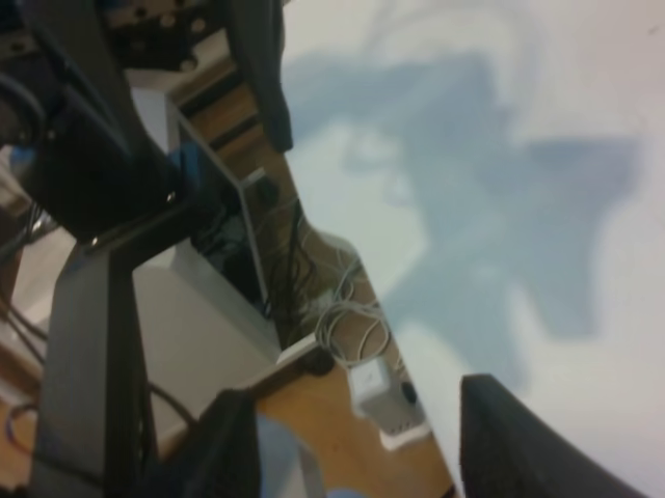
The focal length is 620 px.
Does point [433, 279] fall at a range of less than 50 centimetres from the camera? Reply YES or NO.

YES.

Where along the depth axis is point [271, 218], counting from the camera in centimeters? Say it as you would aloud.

One hundred forty centimetres.

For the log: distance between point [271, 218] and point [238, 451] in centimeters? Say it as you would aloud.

One hundred thirty-two centimetres.

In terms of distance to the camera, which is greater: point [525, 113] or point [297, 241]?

Point [297, 241].

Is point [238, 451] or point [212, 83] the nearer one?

Point [238, 451].

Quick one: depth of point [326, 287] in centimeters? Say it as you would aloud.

One hundred nineteen centimetres.

